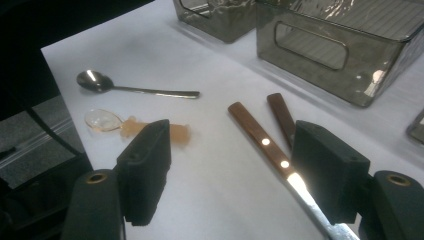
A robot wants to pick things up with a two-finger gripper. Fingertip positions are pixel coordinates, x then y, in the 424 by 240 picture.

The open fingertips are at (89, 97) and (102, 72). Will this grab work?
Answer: Yes

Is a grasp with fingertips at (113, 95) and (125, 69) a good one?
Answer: No

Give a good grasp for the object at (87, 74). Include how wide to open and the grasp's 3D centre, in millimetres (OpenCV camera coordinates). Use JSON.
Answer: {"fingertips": [[84, 101], [104, 69]], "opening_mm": 69, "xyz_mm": [-166, -52, 309]}

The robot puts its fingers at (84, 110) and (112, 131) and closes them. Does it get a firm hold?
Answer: No

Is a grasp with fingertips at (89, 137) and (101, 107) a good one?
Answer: Yes

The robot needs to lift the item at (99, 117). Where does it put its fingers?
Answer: [[84, 142], [109, 101]]

